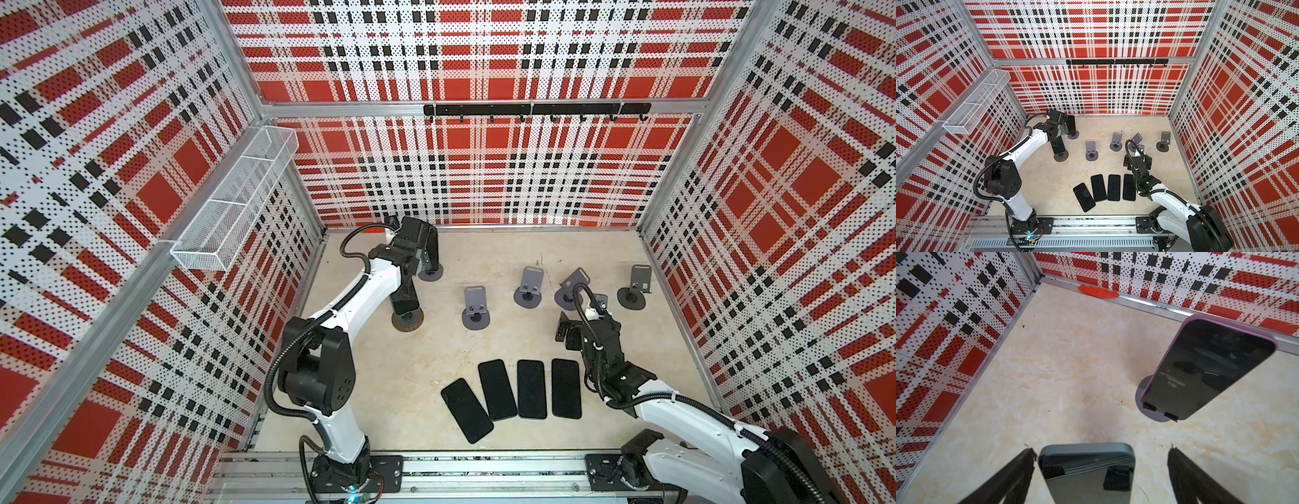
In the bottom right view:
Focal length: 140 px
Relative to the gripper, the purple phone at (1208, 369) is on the right.
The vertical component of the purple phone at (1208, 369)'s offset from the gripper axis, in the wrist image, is 0.029 meters up.
